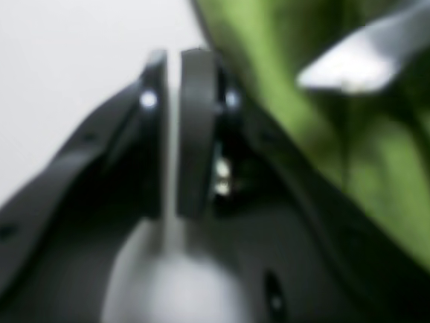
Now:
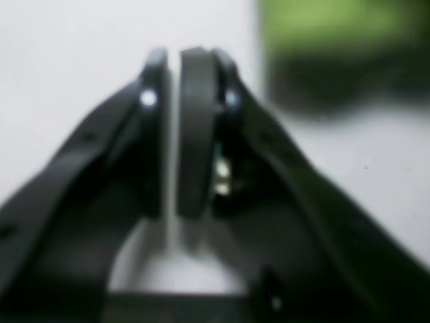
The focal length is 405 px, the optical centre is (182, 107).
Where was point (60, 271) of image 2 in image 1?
on the gripper
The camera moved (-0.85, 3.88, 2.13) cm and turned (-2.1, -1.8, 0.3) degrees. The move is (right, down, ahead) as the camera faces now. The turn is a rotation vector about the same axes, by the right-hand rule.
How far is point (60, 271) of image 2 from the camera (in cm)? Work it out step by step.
Same point in image 1: it moves with the camera, so can't triangulate
Depth by eye ~ 6.7 cm
